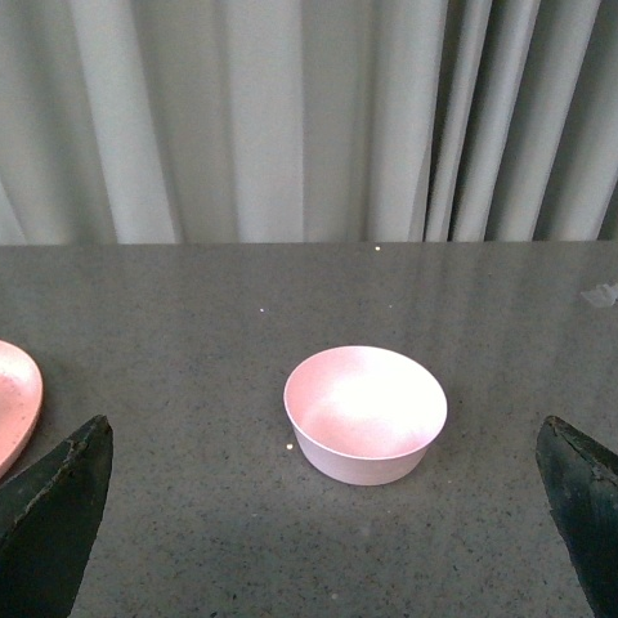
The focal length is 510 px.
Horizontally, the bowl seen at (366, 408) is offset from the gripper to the right.
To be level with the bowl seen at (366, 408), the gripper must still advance 0.26 meters.
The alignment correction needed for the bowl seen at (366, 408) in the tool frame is 0.06 meters to the right and 0.22 meters down.
